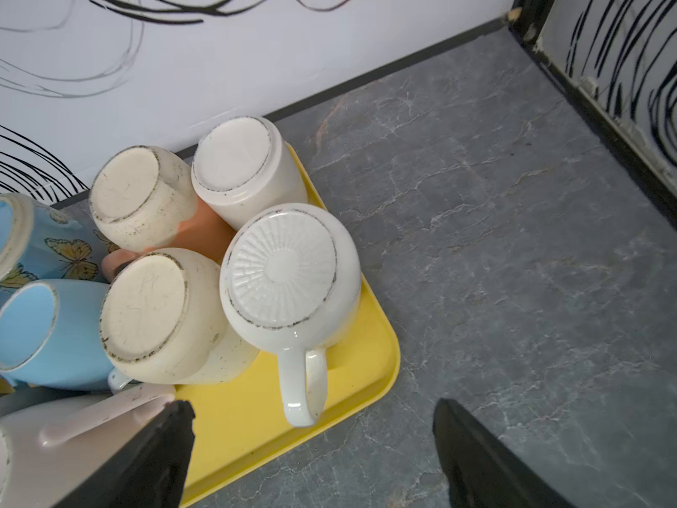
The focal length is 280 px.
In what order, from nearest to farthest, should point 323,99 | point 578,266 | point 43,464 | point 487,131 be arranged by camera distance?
point 43,464 → point 578,266 → point 487,131 → point 323,99

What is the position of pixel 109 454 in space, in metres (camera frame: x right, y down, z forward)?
(-0.159, 0.130, 0.183)

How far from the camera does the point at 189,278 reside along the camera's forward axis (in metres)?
0.173

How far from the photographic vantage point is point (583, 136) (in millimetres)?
269

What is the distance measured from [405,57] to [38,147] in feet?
1.564

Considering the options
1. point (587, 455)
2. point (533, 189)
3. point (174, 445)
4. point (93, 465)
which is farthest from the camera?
point (533, 189)

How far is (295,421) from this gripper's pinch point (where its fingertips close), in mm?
77

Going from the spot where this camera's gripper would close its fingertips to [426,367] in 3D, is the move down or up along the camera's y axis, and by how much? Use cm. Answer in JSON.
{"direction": "down", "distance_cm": 3.1}

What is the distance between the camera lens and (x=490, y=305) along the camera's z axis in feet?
0.762

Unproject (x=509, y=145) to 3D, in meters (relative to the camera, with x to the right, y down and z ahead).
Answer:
(0.157, -0.094, 0.278)

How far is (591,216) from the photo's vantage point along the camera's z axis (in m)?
0.245

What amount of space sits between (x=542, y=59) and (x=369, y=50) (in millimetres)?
209

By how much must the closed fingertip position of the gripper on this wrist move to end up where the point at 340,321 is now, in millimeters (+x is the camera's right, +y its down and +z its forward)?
(10, -13, 71)

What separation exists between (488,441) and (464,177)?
0.788ft

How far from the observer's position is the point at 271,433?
0.723ft

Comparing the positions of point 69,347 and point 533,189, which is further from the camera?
point 533,189

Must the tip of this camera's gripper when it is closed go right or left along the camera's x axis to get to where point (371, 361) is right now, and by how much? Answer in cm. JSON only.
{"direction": "right", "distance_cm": 3.4}

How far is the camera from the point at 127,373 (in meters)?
0.163

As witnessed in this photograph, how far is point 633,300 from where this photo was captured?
0.721 ft

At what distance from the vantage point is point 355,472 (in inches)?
8.14

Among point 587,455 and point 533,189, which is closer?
point 587,455

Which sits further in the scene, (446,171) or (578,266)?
(446,171)

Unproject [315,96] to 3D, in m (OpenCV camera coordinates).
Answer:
(-0.032, -0.192, 0.366)

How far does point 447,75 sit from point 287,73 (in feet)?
0.600

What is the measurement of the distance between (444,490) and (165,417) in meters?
0.198

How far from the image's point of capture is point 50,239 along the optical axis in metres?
0.204

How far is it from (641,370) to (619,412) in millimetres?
31
